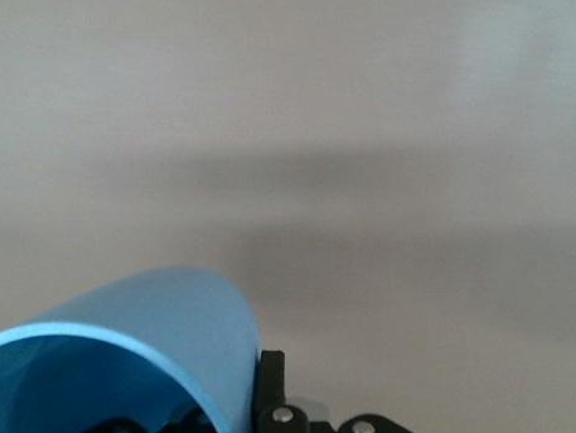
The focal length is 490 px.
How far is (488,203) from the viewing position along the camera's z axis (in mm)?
311

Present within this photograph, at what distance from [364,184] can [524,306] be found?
130 millimetres

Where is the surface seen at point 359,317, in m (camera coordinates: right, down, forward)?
(0.052, 0.073, 0.356)

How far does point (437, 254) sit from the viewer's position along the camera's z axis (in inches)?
12.93

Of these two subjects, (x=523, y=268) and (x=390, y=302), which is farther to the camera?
(x=390, y=302)

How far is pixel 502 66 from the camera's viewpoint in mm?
291

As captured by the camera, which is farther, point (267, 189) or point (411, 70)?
point (267, 189)

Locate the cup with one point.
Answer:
(135, 362)

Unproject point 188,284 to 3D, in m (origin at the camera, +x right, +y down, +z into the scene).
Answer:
(-0.051, 0.035, 0.252)

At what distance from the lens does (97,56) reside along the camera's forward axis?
1.235 feet

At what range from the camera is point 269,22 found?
329 millimetres

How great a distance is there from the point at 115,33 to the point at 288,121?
154 mm

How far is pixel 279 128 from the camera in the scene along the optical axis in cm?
34.4

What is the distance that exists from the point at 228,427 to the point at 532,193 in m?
0.259

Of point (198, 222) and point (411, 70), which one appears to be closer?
point (411, 70)

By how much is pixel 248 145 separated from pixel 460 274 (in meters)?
0.172

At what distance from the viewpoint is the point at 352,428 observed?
11.1 cm

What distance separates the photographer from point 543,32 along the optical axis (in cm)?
28.0
